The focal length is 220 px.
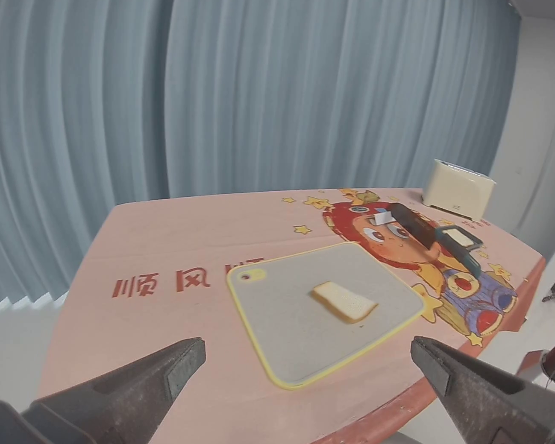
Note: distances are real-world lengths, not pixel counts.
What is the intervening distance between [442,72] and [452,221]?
1.378 metres

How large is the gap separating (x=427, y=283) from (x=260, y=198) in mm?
445

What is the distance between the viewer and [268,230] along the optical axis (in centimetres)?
45.4

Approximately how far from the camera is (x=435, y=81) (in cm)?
118.4

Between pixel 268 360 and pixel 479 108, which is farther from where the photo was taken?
pixel 479 108

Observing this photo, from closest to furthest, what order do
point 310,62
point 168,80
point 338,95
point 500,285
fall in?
point 500,285
point 168,80
point 310,62
point 338,95

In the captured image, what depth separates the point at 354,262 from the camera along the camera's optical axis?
0.369 meters

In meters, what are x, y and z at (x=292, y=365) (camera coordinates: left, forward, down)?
(-0.013, 0.204, 0.149)

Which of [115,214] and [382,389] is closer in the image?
[382,389]

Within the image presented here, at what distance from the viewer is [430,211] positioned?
0.647 m

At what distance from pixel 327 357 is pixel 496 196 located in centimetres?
306.9

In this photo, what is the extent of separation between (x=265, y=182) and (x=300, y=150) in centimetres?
25.0

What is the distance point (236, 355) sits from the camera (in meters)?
0.213

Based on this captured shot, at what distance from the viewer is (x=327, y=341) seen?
23.1 cm

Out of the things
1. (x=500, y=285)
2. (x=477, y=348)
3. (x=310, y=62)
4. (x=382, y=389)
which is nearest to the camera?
(x=382, y=389)

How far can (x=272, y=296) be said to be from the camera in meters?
0.291

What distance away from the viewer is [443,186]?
629 millimetres

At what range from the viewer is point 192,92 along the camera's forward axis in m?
0.871

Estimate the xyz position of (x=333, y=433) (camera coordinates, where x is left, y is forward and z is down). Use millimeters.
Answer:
(-44, 143, 186)

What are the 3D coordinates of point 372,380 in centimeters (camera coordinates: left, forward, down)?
(-9.7, 18.7, 16.7)

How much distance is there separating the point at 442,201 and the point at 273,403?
786 mm

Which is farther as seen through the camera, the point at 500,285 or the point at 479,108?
the point at 479,108

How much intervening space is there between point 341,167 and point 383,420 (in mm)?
1296
